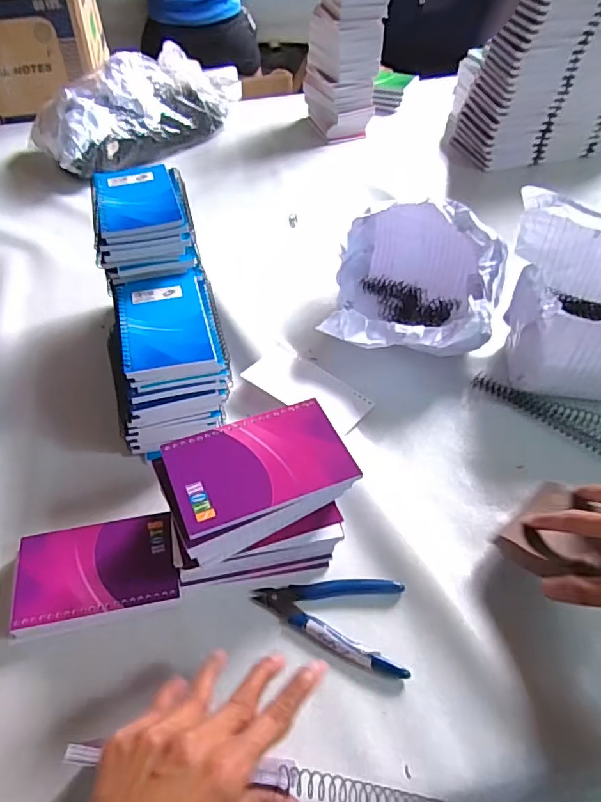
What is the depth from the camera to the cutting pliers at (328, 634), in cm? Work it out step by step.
Edges: (252, 593), (402, 592)
Actual size across the line of sight ≈ 11.8 cm
Size in pixels = sqrt((402 - 252)^2 + (593 - 592)^2) = 150 px
Focal length ≈ 510 px
Depth = focal length * actual size / size in pixels = 510 * 11.8 / 150 = 40.1 cm
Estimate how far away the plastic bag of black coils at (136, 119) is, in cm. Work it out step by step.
Edges: (39, 150), (235, 68)
Actual size across the line of sight ≈ 40.3 cm
Size in pixels = sqrt((235 - 39)^2 + (150 - 68)^2) = 212 px
Depth = focal length * actual size / size in pixels = 510 * 40.3 / 212 = 96.9 cm
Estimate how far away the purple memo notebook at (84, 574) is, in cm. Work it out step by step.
Edges: (10, 602), (178, 571)
Actual size across the line of sight ≈ 14.2 cm
Size in pixels = sqrt((178 - 10)^2 + (602 - 571)^2) = 171 px
Depth = focal length * actual size / size in pixels = 510 * 14.2 / 171 = 42.4 cm
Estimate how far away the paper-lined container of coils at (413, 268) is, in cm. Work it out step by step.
Edges: (337, 277), (504, 277)
Actual size across the line of sight ≈ 19.2 cm
Size in pixels = 504 - 337 = 167 px
Depth = focal length * actual size / size in pixels = 510 * 19.2 / 167 = 58.6 cm
